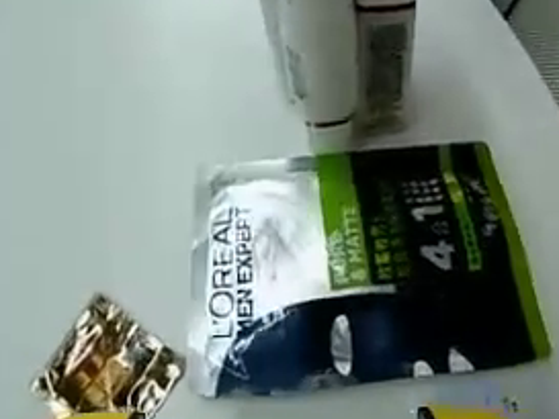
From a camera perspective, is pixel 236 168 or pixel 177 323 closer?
pixel 177 323

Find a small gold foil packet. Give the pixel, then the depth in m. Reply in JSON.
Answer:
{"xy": [107, 364], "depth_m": 0.182}

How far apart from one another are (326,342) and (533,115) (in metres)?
0.185

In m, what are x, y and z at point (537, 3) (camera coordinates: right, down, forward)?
(0.201, -0.162, 0.266)

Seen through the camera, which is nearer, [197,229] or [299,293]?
[299,293]

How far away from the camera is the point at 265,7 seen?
20.5 cm

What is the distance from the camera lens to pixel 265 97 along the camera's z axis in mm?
260

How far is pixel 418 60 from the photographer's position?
263 mm

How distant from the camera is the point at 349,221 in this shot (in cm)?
20.1

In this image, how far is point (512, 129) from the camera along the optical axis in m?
0.224

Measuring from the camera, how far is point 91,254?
21.6 centimetres

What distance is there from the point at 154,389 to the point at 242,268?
0.226ft

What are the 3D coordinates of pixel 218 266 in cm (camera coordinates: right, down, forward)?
(-2.9, 2.7, 20.2)

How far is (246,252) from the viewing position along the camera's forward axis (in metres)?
0.203

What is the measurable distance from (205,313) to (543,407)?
0.514ft

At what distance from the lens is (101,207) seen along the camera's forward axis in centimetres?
23.2

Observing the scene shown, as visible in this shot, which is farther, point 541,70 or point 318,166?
point 541,70

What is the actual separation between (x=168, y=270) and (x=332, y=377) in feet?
0.305

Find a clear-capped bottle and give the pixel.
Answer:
(381,3)
